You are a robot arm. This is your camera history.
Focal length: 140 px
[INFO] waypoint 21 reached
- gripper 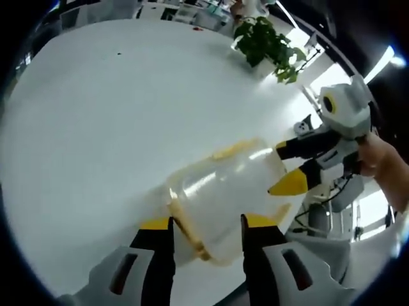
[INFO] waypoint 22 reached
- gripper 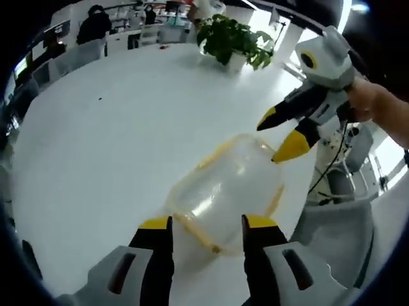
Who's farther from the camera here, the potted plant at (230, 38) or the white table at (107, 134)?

The potted plant.

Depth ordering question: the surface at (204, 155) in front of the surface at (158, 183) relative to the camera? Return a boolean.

False

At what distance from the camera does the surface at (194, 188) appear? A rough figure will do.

Approx. 22 centimetres.

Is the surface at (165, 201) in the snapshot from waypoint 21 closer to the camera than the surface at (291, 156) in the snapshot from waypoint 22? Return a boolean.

False

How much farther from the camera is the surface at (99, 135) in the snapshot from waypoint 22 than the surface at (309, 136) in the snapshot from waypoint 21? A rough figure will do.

5 centimetres.

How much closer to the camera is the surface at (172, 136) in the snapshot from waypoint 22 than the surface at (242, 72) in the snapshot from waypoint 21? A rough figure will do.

22 centimetres.

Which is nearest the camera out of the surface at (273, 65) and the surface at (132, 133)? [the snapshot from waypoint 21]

The surface at (132, 133).

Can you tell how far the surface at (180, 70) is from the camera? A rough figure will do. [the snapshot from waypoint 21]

Approx. 30 centimetres.

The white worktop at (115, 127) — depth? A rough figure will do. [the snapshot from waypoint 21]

Approx. 17 centimetres.

